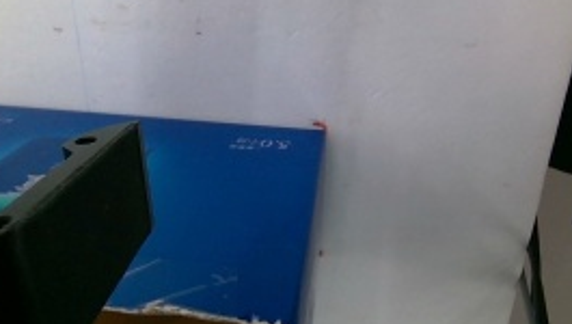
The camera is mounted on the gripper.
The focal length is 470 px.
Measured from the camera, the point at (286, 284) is 0.168 metres away.
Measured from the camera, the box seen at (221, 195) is 0.221 metres away.
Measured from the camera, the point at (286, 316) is 0.154 metres away.
